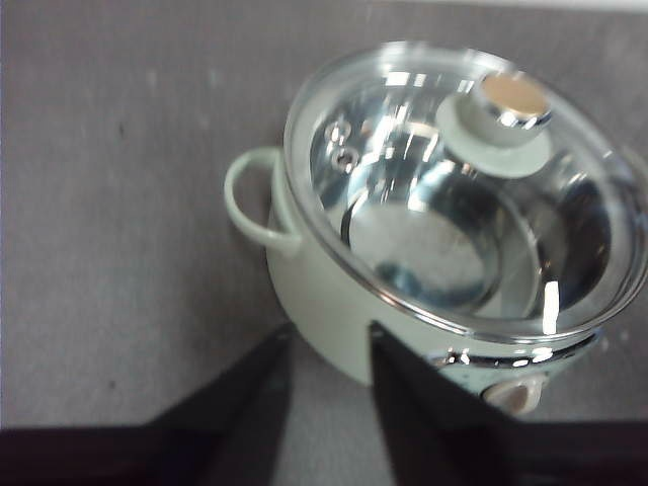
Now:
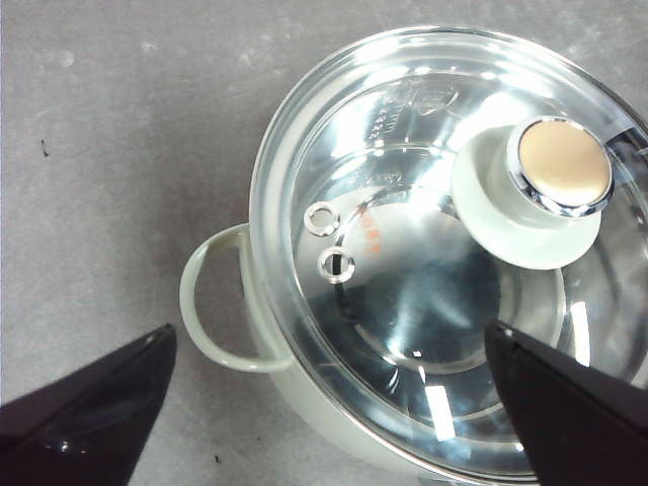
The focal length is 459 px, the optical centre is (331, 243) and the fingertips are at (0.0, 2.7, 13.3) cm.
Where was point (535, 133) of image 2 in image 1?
[491, 80]
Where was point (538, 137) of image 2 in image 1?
[494, 82]
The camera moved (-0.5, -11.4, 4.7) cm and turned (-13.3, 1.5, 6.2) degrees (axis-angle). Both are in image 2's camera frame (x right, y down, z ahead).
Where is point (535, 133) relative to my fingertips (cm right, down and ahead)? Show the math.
Same point in image 1: (491, 80)
Lens distortion: small
Without the rotation = (491, 80) rotated by (13.3, -1.5, -6.2) degrees = (470, -70)
Disparity in y = -70 - 133 = -203 px
Pixels from centre = -70 - 243 = -313 px
Depth = (focal length * move down - pixels from centre * move ahead) / disparity = (459 * (-11.4) - (-313) * 4.7) / (-203) = (-5232.6 - (-1471.1)) / (-203) = -3761.5 / (-203) = 18.5 cm
Right of the camera = (x - centre x) * depth / focal length = (535 - 331) * 18.5 / 459 = 8.2 cm
Down from the camera = (y - centre y) * depth / focal length = (133 - 243) * 18.5 / 459 = -4.4 cm
From the fingertips = (right, down, depth) - fingertips = (8.2, -4.4, 18.5) - (0.0, 2.7, 13.3) = (8.2, -7.1, 5.2) cm
Between the fingers? no
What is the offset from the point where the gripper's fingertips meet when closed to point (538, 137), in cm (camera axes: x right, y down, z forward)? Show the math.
Same point in image 1: (494, 82)
Lens distortion: small
Without the rotation = (494, 82) rotated by (13.3, -1.5, -6.2) degrees = (473, -68)
Disparity in y = -68 - 137 = -205 px
Pixels from centre = -68 - 243 = -311 px
Depth = (focal length * move down - pixels from centre * move ahead) / disparity = (459 * (-11.4) - (-311) * 4.7) / (-205) = (-5232.6 - (-1461.7)) / (-205) = -3770.9 / (-205) = 18.4 cm
Right of the camera = (x - centre x) * depth / focal length = (538 - 331) * 18.4 / 459 = 8.3 cm
Down from the camera = (y - centre y) * depth / focal length = (137 - 243) * 18.4 / 459 = -4.2 cm
From the fingertips = (right, down, depth) - fingertips = (8.3, -4.2, 18.4) - (0.0, 2.7, 13.3) = (8.3, -6.9, 5.1) cm
Between the fingers? no
